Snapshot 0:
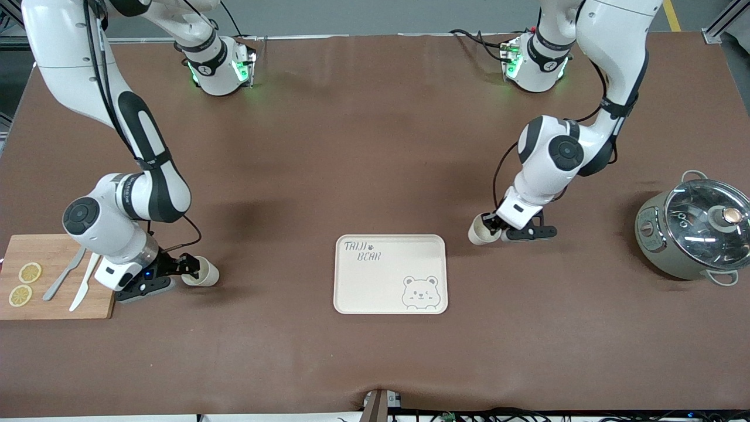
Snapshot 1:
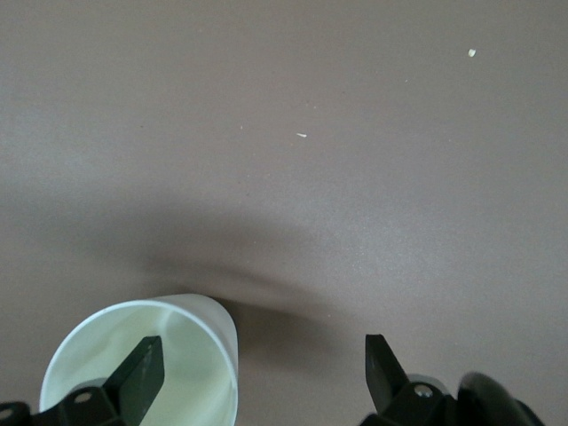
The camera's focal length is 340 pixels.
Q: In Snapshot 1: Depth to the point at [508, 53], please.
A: 22.5 centimeters
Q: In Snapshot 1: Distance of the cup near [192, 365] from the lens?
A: 21.1 centimeters
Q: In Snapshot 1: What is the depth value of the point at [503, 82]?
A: 22.4 centimeters
